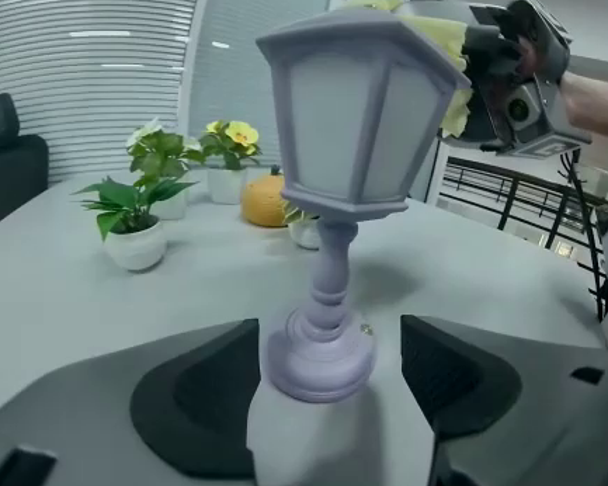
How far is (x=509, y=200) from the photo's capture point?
1.46 meters

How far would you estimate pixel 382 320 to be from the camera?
16.5 cm

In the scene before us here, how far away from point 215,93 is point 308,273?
0.77 meters

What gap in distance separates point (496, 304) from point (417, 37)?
0.841 feet

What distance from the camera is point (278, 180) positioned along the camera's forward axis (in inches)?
12.20

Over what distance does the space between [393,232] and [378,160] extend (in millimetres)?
309

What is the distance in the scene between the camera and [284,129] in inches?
2.57

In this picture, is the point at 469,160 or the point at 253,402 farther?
the point at 469,160

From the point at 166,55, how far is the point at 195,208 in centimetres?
61.4

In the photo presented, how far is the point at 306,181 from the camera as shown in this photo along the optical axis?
0.239 ft

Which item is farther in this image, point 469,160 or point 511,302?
point 469,160

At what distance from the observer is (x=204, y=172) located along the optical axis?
0.69 meters

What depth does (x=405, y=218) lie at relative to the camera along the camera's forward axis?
414mm

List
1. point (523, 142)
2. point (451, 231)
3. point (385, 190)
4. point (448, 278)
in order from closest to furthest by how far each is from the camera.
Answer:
point (385, 190)
point (523, 142)
point (448, 278)
point (451, 231)

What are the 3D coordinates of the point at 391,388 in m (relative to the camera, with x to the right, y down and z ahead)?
(0.050, 0.092, 0.113)

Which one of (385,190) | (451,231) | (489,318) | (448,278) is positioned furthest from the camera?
(451,231)

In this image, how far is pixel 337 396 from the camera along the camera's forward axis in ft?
0.35

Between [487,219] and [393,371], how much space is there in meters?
2.42

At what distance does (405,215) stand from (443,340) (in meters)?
0.42

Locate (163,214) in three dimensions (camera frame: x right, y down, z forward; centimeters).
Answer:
(-21.5, -3.8, 29.9)

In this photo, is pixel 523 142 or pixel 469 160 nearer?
pixel 523 142

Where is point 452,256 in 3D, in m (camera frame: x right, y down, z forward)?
(0.218, 0.026, 0.269)

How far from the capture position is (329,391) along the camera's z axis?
0.10 metres
